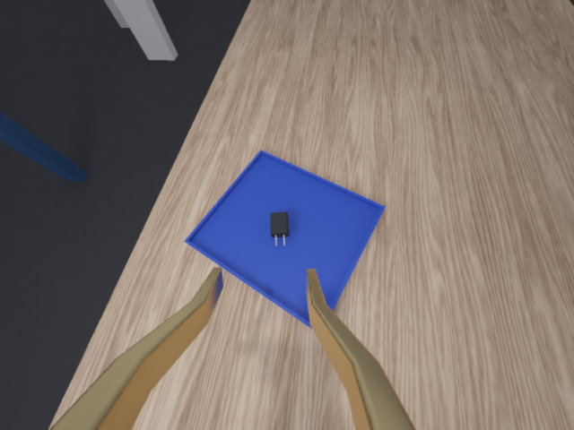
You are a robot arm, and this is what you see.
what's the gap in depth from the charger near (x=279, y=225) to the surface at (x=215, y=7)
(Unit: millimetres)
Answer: Looks like 1686 mm.
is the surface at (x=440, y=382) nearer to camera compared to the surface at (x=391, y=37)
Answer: yes
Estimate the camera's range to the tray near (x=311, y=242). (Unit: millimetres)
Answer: 368 mm.
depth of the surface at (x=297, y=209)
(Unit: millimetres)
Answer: It's about 397 mm away.
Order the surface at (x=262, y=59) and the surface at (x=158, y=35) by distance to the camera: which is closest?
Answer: Pretty sure it's the surface at (x=262, y=59).
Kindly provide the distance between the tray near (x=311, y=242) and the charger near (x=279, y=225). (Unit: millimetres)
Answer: Straight line: 59 mm.
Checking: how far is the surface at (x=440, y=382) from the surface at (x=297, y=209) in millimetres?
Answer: Straight line: 299 mm.
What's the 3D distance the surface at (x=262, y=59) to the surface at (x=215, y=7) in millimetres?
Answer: About 2131 mm.
